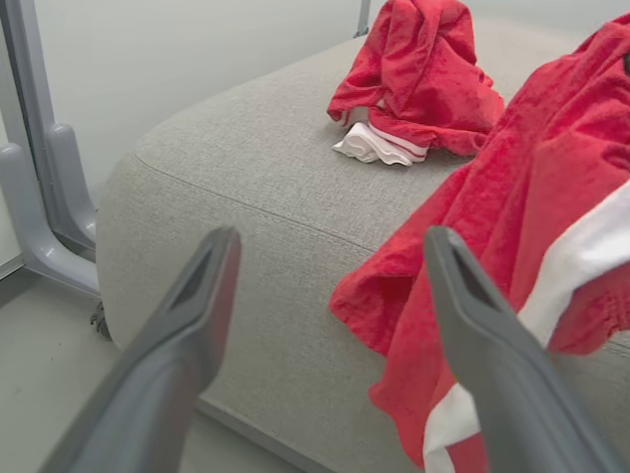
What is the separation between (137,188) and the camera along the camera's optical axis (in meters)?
0.437

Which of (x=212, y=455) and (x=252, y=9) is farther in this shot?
(x=252, y=9)

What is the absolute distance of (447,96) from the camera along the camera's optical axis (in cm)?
37.1

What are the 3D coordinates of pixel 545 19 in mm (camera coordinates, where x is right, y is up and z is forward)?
(567, 533, 1128)

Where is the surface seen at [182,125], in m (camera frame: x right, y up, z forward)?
(-0.127, 0.107, 0.473)

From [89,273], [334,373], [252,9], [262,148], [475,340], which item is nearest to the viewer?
[475,340]

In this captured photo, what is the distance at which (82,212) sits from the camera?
2.519ft

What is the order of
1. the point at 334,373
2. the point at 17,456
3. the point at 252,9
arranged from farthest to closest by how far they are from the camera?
the point at 252,9 → the point at 17,456 → the point at 334,373

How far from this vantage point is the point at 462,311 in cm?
7.9

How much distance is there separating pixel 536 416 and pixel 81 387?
2.235 ft

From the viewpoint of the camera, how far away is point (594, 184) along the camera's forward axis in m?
0.160

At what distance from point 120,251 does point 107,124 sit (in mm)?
388

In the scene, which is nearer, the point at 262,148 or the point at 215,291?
the point at 215,291

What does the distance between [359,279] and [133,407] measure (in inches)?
9.99

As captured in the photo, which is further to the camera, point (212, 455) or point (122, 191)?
point (212, 455)

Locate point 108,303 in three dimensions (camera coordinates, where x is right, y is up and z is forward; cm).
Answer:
(-21.1, -6.8, 51.8)

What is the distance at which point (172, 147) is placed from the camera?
0.446 meters

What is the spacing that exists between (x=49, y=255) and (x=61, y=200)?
8.2 centimetres

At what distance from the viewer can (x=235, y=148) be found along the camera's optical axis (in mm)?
428

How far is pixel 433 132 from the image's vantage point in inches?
14.59

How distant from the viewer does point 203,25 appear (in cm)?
86.6

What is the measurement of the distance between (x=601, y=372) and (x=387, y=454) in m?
0.180

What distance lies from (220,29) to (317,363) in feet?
2.428
